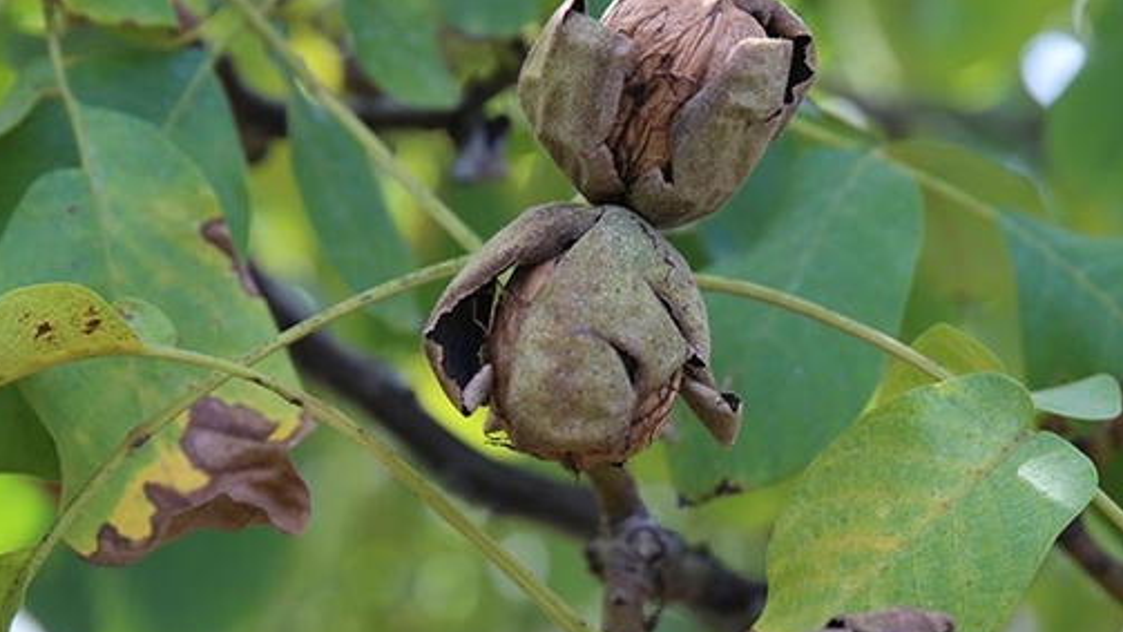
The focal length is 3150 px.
<question>Would a 0.8 in slot accommodate the green leaf at (210, 313) widthwise? (Y/N)</question>
<answer>N.</answer>
<question>Tell me if the walnut in split husk at (577, 336) is wider than 3.5 in. (Y/N)</question>
<answer>N.</answer>
<question>Which has the larger distance to the camera, the green leaf at (210, 313) or the walnut in split husk at (577, 336)?</question>
<answer>The green leaf.</answer>
